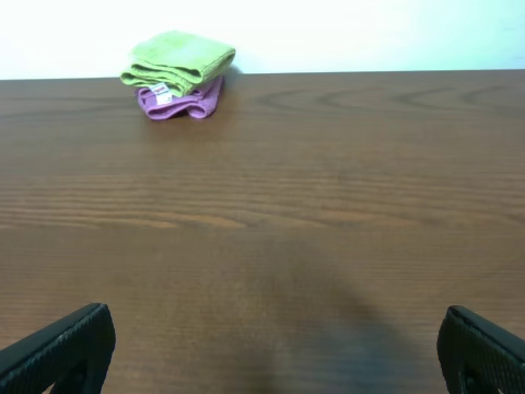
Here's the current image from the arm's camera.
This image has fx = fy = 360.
how far the white tag from gripper fingers
Give it in cm. Roughly is fine. Number only. -> 43
In 3D, how far are the fingertips from the mauve cloth at (198, 103) in cm? Roughly is fine. Number only. -> 41
